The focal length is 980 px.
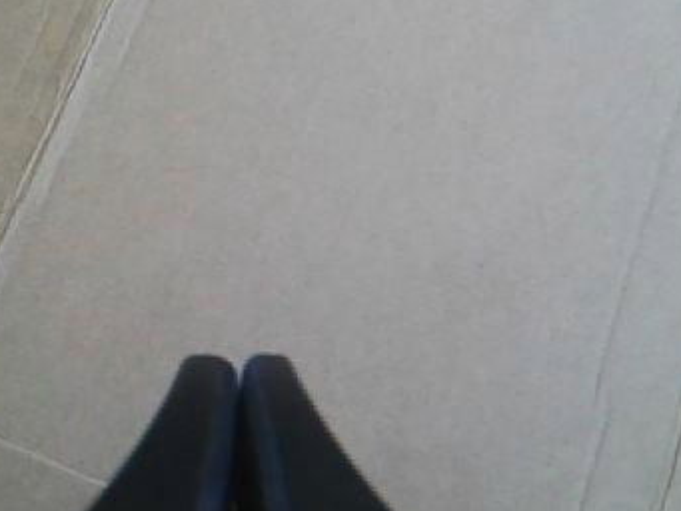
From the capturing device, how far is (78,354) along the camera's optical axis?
0.261 metres

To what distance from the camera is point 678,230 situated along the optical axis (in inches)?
10.26

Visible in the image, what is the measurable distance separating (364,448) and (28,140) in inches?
4.99

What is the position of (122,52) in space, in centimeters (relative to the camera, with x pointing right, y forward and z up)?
(-6.3, 28.0, 5.9)

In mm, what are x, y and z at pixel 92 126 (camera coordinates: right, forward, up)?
(-71, 276, 37)

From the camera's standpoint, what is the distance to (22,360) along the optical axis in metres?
0.262

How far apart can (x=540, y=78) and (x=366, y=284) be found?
0.239 ft

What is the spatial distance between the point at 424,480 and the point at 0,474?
10.8cm

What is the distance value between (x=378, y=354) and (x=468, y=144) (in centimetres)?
6.1

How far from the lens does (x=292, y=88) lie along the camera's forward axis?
274 mm

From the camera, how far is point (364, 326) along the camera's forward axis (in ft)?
0.849

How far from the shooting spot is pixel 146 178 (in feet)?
0.889

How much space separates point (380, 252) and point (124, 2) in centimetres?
10.7

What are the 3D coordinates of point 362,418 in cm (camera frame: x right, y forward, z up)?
(0.5, 25.4, -4.0)

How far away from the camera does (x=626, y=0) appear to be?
0.274 metres

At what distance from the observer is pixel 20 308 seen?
26.5 cm

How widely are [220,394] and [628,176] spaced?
18.3cm

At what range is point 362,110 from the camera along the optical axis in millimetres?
272
